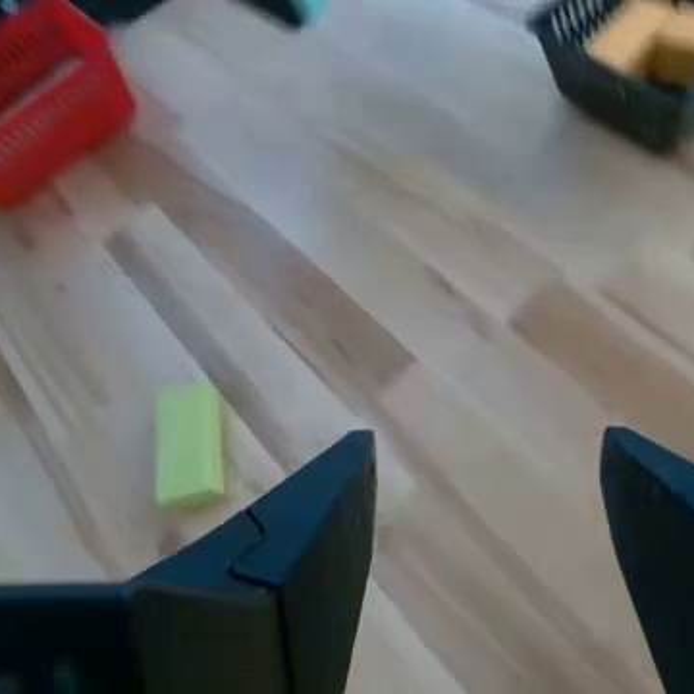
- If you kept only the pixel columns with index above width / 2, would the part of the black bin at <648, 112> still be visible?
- yes
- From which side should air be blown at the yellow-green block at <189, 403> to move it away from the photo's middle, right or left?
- right
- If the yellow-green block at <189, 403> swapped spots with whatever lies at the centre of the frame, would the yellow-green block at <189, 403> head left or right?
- right
